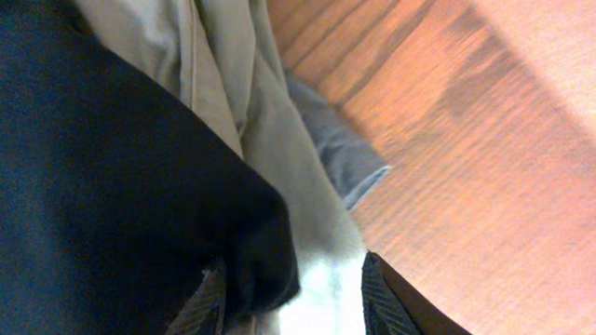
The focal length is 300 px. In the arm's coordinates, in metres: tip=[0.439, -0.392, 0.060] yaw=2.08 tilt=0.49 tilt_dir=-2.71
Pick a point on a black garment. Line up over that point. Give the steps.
Black garment: pixel (133, 199)
Where the gripper would land: (292, 251)
Gap right in the image ≈ -0.062 m
Gap up in the image ≈ 0.022 m
Image right, in the arm's axes = (cos(yaw), sin(yaw)) = (cos(2.08), sin(2.08)) = (-0.487, 0.873)
Image up, in the arm's axes = (-sin(yaw), cos(yaw)) = (-0.873, -0.487)
Move = gap right * image right + gap up * image up = -0.062 * (-0.487, 0.873) + 0.022 * (-0.873, -0.487) = (0.011, -0.065) m
New position = tip + move = (0.439, -0.392) + (0.011, -0.065) = (0.450, -0.457) m
Length of the move = sqrt(0.011^2 + (-0.065)^2) = 0.066 m
Lined up before moving (within 0.02 m)? 0.066 >= 0.02, so no
